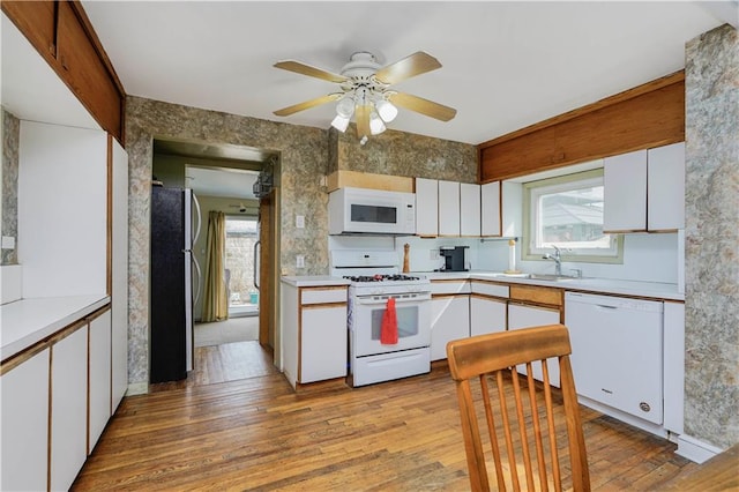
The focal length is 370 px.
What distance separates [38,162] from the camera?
7.27 feet

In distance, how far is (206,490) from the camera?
1.80 meters

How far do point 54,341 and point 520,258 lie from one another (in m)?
3.99

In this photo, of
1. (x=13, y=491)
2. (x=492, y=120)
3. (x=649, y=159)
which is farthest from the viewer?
(x=492, y=120)

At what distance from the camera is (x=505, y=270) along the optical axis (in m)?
4.18

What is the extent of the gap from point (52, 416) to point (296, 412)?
147 centimetres

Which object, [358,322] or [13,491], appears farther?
[358,322]

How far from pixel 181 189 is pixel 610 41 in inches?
130

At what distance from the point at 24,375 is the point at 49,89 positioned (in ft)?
4.31

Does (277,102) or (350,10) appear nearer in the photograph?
(350,10)

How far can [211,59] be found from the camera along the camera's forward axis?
2.30 meters

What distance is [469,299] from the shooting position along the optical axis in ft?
12.3

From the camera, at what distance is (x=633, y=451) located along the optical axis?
7.06ft

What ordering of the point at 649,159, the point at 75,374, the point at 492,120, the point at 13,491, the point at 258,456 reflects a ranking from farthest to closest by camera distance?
the point at 492,120 → the point at 649,159 → the point at 258,456 → the point at 75,374 → the point at 13,491

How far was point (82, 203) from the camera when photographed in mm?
2277

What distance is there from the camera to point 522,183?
4.15 metres

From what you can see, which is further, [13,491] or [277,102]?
[277,102]

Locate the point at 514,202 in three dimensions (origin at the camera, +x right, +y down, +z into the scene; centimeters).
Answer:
(161, -48, 413)

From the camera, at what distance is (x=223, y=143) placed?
10.6 ft

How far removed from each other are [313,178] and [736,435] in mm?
3383

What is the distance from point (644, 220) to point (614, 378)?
1107mm

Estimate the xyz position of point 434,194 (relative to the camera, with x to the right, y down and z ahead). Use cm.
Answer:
(69, -54, 390)

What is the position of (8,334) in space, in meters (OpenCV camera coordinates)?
(-1.25, 0.31, 1.29)
